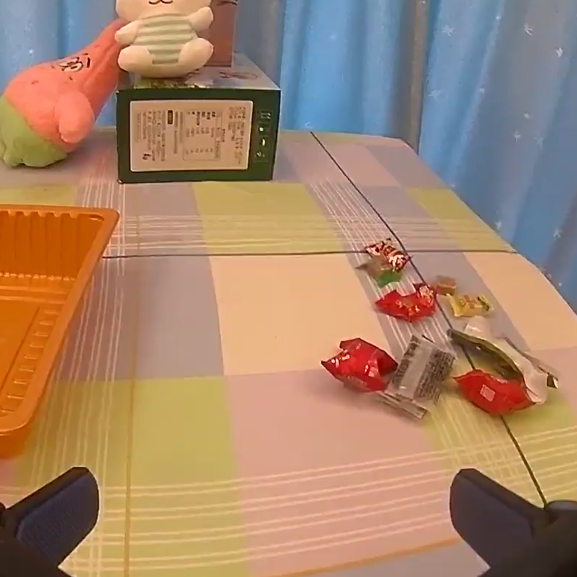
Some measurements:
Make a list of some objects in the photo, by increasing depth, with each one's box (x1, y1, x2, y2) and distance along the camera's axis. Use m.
- red wrapped candy: [322, 338, 398, 392], 0.403 m
- red wrapped candy: [454, 369, 532, 415], 0.403 m
- red wrapped candy: [375, 284, 437, 322], 0.505 m
- green cardboard box: [116, 55, 280, 183], 0.636 m

